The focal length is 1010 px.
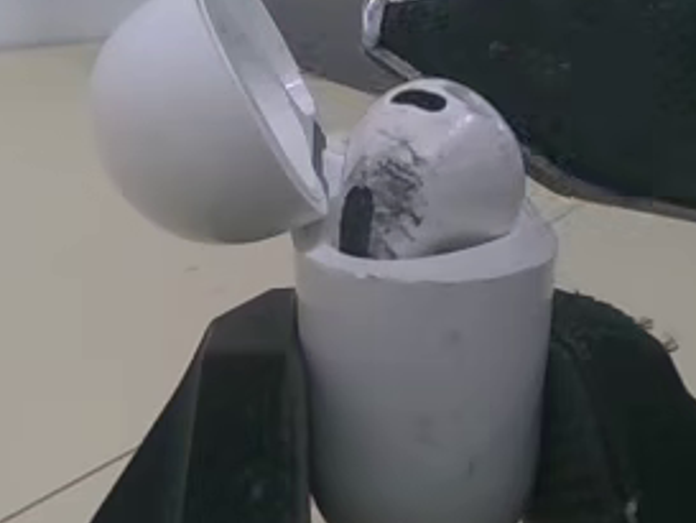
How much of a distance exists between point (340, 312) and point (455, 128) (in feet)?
0.05

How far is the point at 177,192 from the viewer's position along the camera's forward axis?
0.07 metres

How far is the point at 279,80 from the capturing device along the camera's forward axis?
7.7cm

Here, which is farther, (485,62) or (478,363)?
(485,62)

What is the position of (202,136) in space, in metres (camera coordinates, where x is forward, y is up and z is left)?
(0.071, 0.009, 0.010)

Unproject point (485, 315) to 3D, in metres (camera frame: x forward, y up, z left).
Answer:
(0.071, -0.004, -0.010)

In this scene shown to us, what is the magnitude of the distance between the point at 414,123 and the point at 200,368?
2.4cm

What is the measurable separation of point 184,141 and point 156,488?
2.4cm

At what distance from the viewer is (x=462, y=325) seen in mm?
71

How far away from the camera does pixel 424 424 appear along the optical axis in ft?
0.24

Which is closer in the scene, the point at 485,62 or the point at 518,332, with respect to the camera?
the point at 518,332

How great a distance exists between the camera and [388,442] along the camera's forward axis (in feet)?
0.24

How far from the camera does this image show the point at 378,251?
0.242 feet

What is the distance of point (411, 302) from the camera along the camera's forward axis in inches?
2.77

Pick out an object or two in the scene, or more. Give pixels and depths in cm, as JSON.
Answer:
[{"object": "white earbud case", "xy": [419, 406], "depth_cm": 7.3}]

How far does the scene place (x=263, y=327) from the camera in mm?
81
